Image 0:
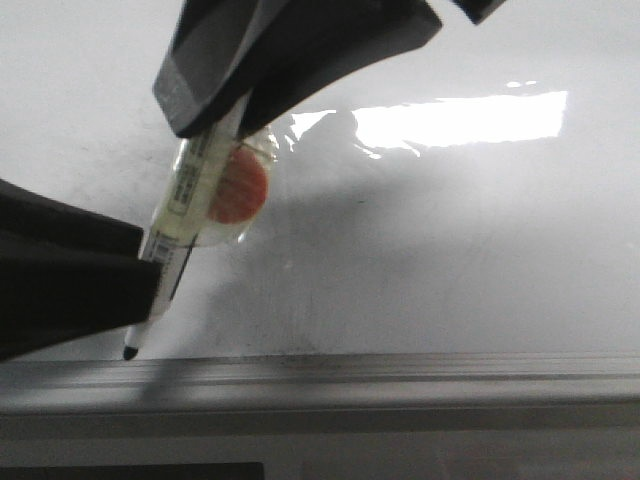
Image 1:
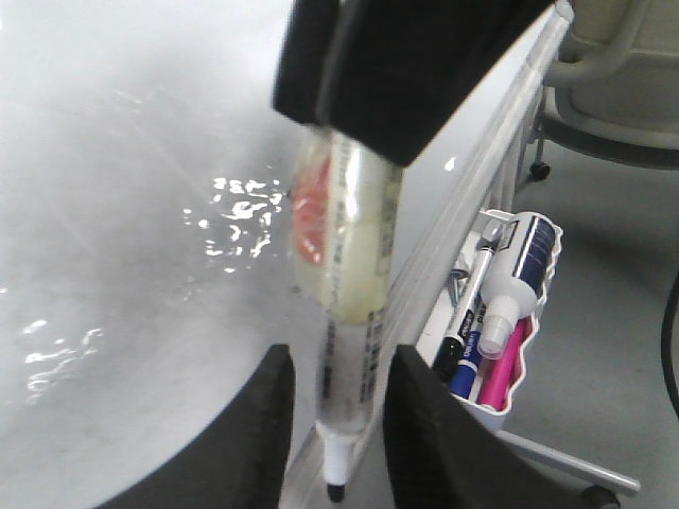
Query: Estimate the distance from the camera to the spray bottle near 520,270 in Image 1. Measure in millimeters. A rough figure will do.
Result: around 419 mm
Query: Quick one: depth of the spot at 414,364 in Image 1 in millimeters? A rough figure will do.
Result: around 102 mm
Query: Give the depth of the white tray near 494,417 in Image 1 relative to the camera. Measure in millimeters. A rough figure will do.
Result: around 360 mm
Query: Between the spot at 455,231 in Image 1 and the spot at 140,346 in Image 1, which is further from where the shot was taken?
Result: the spot at 455,231 in Image 1
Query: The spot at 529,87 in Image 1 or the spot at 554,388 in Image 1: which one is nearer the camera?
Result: the spot at 529,87 in Image 1
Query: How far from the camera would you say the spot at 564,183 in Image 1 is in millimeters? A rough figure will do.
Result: around 1770 mm
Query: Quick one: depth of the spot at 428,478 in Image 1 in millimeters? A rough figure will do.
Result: around 75 mm
